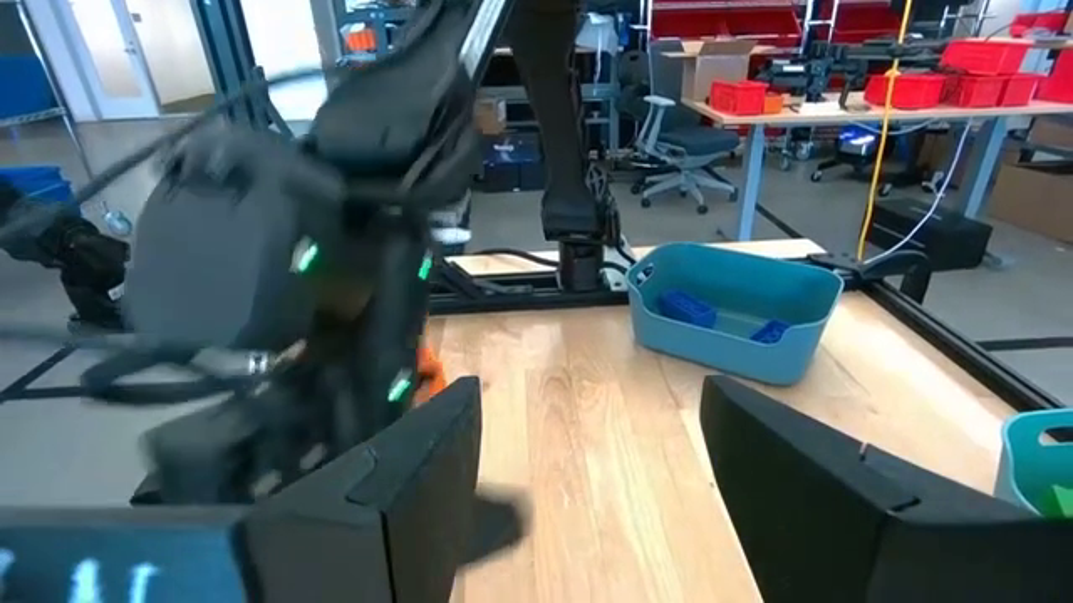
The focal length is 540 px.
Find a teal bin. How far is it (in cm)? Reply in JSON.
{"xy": [761, 290], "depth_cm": 61.2}
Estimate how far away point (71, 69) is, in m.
3.93
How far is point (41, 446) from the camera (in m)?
1.90
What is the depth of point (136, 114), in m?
4.21
